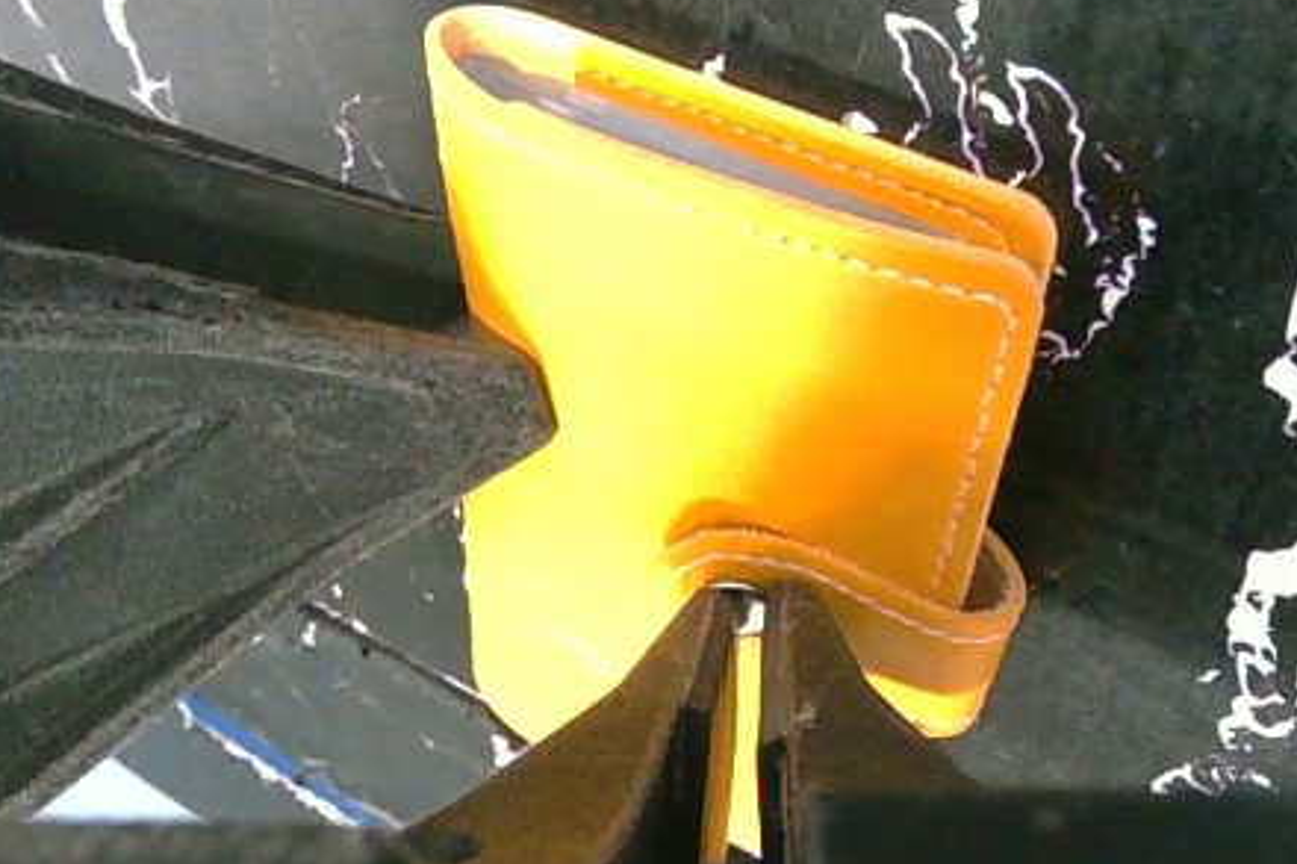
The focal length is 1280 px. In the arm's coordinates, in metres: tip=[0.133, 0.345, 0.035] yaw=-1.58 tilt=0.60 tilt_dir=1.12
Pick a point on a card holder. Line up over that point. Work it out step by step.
Card holder: pixel (761, 284)
Where the gripper would land: (841, 510)
Offset right in the image: about 0.001 m
Offset up in the image: about 0.041 m
Image right, in the arm's axes = (cos(yaw), sin(yaw)) = (cos(-1.58), sin(-1.58)) = (-0.009, -1.000)
Image up, in the arm's axes = (-sin(yaw), cos(yaw)) = (1.000, -0.009)
Move = offset right * image right + offset up * image up = 0.001 * (-0.009, -1.000) + 0.041 * (1.000, -0.009) = (0.041, -0.001) m
Goal = tip + move = (0.133, 0.345) + (0.041, -0.001) = (0.174, 0.344) m
Distance to move = sqrt(0.041^2 + (-0.001)^2) = 0.041 m
Lined up to begin with (within 0.02 m)? 0.041 >= 0.02, so no
